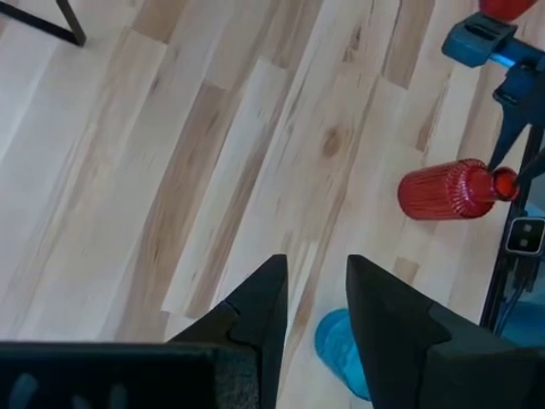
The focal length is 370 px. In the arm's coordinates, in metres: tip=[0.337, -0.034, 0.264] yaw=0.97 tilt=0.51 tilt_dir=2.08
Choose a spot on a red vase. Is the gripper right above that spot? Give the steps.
Red vase: at (451, 191)
Spot straight below the gripper: (234, 254)
Gap right in the picture ≈ 0.190 m
Gap up in the picture ≈ 0.057 m
Picture right, in the arm's axes = (cos(yaw), sin(yaw)) = (cos(0.97), sin(0.97)) = (0.565, 0.825)
Picture up, in the arm's axes = (-sin(yaw), cos(yaw)) = (-0.825, 0.565)
Move = gap right * picture right + gap up * picture up = 0.190 * (0.565, 0.825) + 0.057 * (-0.825, 0.565) = (0.060, 0.189) m
Goal = tip + move = (0.337, -0.034) + (0.060, 0.189) = (0.397, 0.155) m
Length of the move = sqrt(0.060^2 + 0.189^2) = 0.198 m
Lined up (within 0.02 m)? 0.198 >= 0.02, so no
